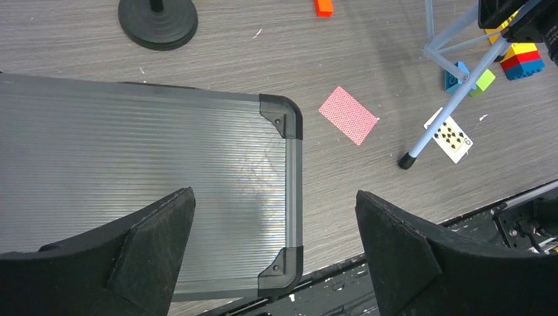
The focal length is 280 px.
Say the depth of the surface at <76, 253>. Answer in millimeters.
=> approx. 65 mm
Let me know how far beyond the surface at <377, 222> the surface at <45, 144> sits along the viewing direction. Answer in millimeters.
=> approx. 133 mm
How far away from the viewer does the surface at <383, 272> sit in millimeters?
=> approx. 108 mm
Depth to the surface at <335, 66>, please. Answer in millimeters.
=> approx. 481 mm
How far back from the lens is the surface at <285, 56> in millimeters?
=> approx. 462 mm
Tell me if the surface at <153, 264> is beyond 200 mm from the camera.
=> no
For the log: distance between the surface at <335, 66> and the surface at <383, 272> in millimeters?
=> approx. 426 mm
